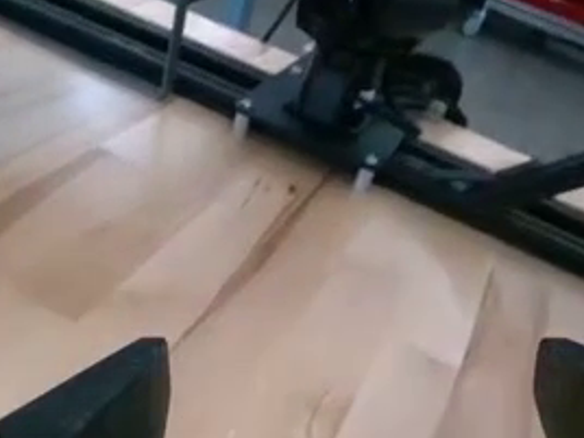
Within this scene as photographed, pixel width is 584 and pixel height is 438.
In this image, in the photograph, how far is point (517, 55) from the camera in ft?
12.594

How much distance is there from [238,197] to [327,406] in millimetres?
182

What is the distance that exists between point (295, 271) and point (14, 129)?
21.4 cm

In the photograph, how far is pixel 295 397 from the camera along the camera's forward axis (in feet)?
1.137

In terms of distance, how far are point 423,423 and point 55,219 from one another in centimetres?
23.7

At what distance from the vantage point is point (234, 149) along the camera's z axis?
53.7 centimetres

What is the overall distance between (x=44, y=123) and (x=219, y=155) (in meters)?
0.124

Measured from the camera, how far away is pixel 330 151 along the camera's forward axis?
0.544 m

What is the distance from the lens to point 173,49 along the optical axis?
54.6 cm

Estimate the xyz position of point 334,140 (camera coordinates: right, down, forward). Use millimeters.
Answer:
(33, -60, 551)

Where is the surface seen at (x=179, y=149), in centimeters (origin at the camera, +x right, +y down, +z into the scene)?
(-8.1, -5.0, 51.5)

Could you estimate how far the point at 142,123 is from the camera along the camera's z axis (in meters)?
0.533

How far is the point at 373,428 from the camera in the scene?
0.344m

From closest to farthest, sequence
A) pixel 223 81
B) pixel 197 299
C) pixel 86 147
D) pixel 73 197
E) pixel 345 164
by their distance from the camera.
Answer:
pixel 197 299 < pixel 73 197 < pixel 86 147 < pixel 345 164 < pixel 223 81

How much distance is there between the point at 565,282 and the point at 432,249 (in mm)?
104

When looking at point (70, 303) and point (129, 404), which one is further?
point (70, 303)

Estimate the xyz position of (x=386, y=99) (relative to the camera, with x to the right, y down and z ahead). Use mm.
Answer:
(83, -105, 626)

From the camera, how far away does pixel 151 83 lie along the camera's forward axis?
1.926 feet

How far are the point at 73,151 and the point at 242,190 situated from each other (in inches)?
4.60

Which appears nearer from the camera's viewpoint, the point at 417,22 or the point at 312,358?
the point at 312,358

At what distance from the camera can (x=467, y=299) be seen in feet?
1.506

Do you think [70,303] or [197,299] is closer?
[70,303]

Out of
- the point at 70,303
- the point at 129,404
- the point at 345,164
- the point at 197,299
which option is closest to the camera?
the point at 129,404
